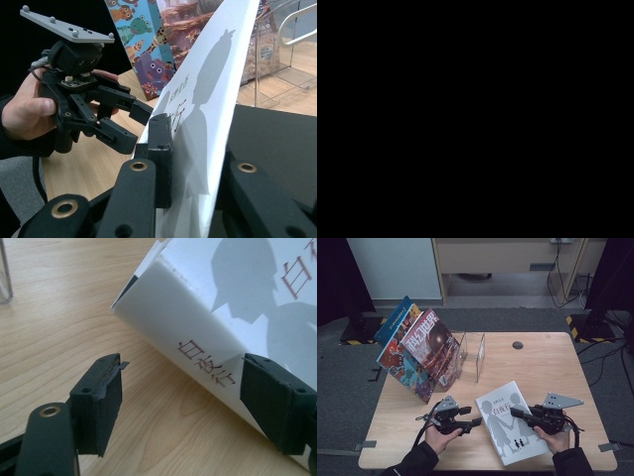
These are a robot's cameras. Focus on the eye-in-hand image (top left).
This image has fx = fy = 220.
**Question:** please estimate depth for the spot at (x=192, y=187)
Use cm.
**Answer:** 7.6

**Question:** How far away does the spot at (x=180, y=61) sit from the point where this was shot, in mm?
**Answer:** 387

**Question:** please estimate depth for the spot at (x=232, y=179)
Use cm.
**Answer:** 6.9

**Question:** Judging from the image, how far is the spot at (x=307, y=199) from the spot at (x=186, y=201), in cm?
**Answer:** 14.5

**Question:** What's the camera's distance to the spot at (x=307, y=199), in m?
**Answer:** 0.168

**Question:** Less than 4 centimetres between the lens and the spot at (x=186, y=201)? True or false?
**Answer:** False.

